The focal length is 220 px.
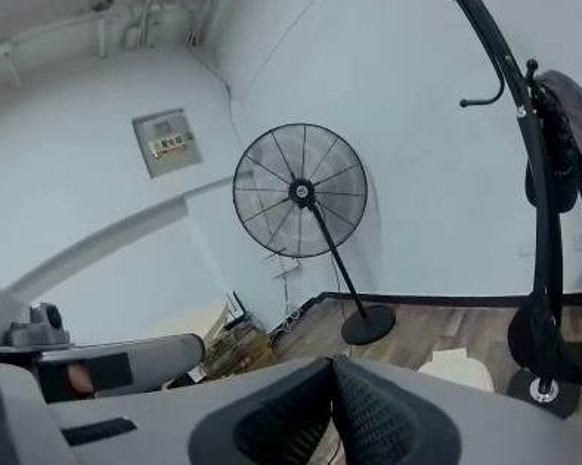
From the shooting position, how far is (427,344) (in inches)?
41.52

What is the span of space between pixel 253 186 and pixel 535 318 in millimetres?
1431

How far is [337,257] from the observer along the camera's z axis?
149.3 centimetres

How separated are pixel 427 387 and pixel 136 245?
216.5 cm

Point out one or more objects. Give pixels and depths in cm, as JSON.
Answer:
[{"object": "bin", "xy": [460, 372], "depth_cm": 45.1}]

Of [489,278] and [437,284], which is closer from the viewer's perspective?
[489,278]

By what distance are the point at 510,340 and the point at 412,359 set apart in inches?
28.45

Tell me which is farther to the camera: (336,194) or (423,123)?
(336,194)

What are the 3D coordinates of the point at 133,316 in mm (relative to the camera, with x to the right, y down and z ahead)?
(-1321, 664, 1648)

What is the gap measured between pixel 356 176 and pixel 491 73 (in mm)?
887

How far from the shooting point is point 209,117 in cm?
207.2

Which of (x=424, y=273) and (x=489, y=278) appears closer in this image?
(x=489, y=278)

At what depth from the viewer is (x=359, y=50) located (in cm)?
107.7

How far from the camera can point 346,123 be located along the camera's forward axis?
1.356m

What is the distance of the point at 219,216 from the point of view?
2061 mm

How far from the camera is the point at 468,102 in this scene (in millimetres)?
436

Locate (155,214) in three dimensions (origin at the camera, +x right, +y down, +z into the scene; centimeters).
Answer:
(-117.5, -16.1, 186.4)

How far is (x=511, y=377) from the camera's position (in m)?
0.559
